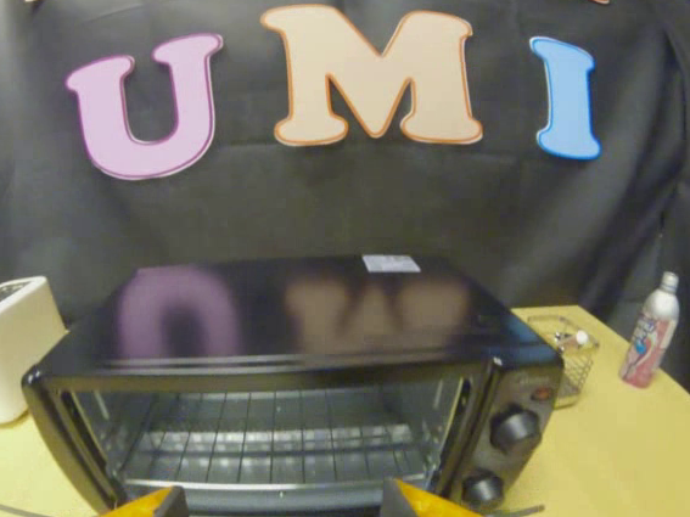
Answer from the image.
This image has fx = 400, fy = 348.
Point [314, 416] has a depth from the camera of 13.3 inches.
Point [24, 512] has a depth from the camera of 8.0 inches.
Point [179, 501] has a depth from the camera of 4.2 inches.
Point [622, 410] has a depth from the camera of 15.3 inches.
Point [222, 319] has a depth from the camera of 9.5 inches.
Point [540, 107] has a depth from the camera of 25.6 inches.
